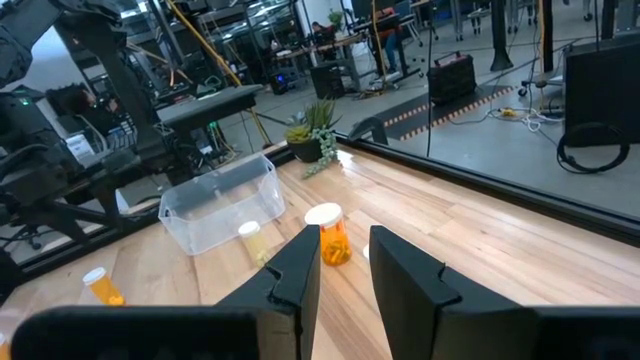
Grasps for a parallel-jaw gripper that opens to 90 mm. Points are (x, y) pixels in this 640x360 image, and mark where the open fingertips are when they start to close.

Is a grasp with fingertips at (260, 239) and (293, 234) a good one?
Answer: No

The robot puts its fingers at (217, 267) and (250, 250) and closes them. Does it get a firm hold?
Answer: No

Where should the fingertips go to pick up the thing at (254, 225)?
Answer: [[240, 252], [271, 237]]

